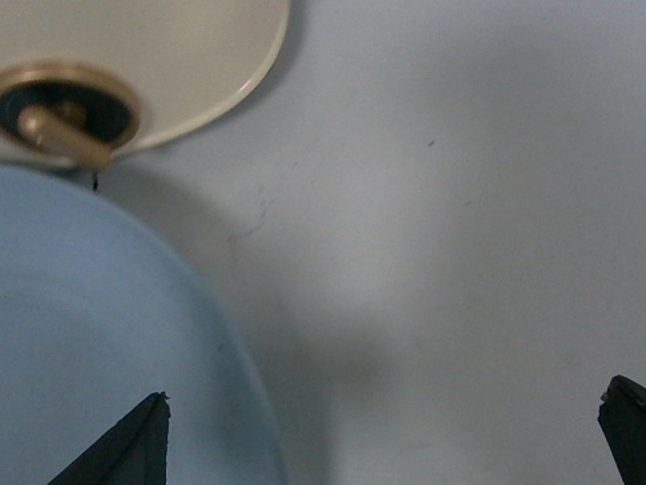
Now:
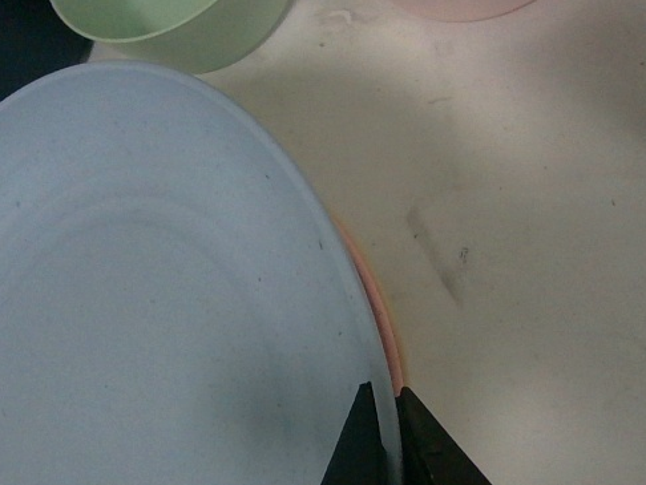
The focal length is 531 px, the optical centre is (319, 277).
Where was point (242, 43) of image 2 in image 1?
out of view
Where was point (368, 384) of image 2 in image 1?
on the gripper
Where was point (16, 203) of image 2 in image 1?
out of view
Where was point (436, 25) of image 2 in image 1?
out of view
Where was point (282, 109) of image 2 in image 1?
out of view
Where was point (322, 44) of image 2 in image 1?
out of view
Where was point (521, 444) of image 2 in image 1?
out of view
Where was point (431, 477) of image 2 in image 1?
on the gripper
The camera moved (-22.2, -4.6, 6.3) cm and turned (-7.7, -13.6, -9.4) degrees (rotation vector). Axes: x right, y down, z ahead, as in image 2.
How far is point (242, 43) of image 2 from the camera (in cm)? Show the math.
Match in image 1: out of view, so can't triangulate
Depth by eye ≈ 23.5 cm
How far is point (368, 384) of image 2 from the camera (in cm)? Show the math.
Match in image 1: it moves with the camera, so can't triangulate
Depth by eye ≈ 9.6 cm
